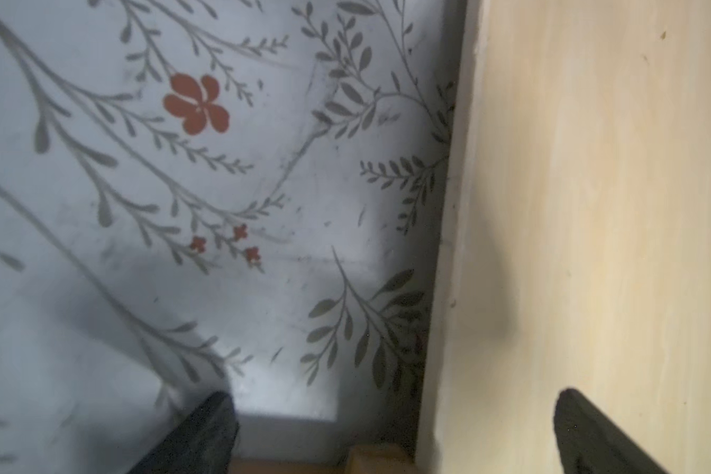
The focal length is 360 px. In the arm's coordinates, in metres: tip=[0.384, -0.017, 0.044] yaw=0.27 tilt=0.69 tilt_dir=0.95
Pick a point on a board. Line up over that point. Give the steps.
Board: at (599, 164)
Spot straight below the gripper: (350, 367)
Error right in the picture ~ 0.094 m
Error up in the picture ~ 0.063 m
Picture right, in the arm's axes = (cos(yaw), sin(yaw)) = (cos(0.27), sin(0.27)) = (0.964, 0.267)
Picture up, in the arm's axes = (-sin(yaw), cos(yaw)) = (-0.267, 0.964)
Move = error right * picture right + error up * picture up = 0.094 * (0.964, 0.267) + 0.063 * (-0.267, 0.964) = (0.074, 0.086) m
Target = tip + move = (0.384, -0.017) + (0.074, 0.086) = (0.458, 0.069) m
Length of the move = sqrt(0.074**2 + 0.086**2) = 0.113 m
Lined up before moving (within 0.02 m)? 0.113 >= 0.02, so no
